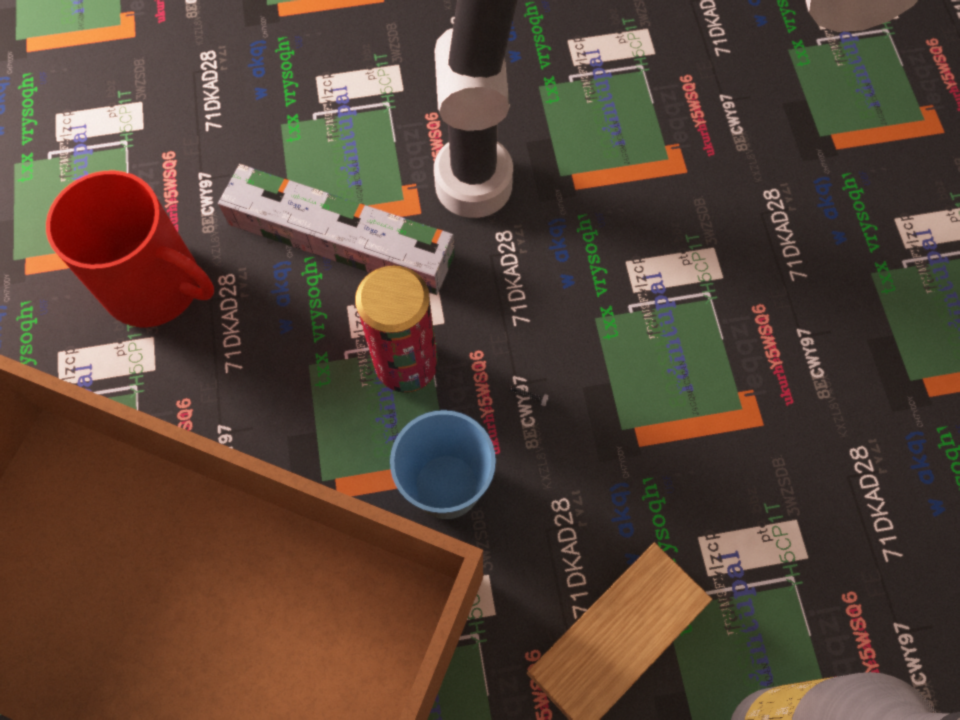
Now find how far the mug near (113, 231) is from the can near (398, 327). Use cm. The actual distance between the can near (398, 327) and the mug near (113, 231) is close to 30.7 cm.
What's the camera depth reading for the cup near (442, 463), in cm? The range from the camera to the cup near (442, 463) is 75.9 cm.
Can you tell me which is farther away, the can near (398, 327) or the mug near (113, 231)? Looking at the can near (398, 327) and the mug near (113, 231), the one further back is the mug.
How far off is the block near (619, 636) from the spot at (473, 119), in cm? The straight-line distance between the spot at (473, 119) and the block near (619, 636) is 40.2 cm.
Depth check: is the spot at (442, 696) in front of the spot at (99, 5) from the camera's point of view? yes
